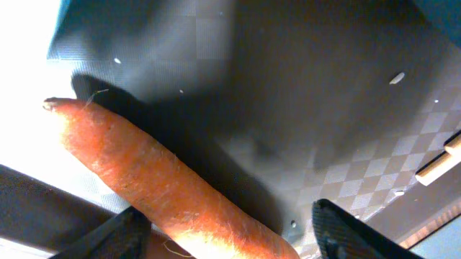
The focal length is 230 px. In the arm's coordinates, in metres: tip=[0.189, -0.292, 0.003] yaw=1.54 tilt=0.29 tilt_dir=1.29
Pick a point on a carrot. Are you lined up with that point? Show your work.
Carrot: pixel (204, 222)
Spot straight below the gripper: (230, 212)
Gap right in the image ≈ -0.012 m
Gap up in the image ≈ 0.010 m, after correcting for the viewing angle (in raw pixels, the point is below the landing spot)
Image right, in the arm's axes = (cos(yaw), sin(yaw)) = (cos(1.54), sin(1.54)) = (0.031, 1.000)
Image up, in the arm's axes = (-sin(yaw), cos(yaw)) = (-1.000, 0.031)
Move = gap right × image right + gap up × image up = -0.012 × (0.031, 1.000) + 0.010 × (-1.000, 0.031) = (-0.010, -0.012) m
New position = tip + move = (0.189, -0.292) + (-0.010, -0.012) = (0.179, -0.304) m
Length of the move = √((-0.010)² + (-0.012)²) = 0.016 m
Lined up (within 0.02 m)? 0.016 < 0.02, so yes
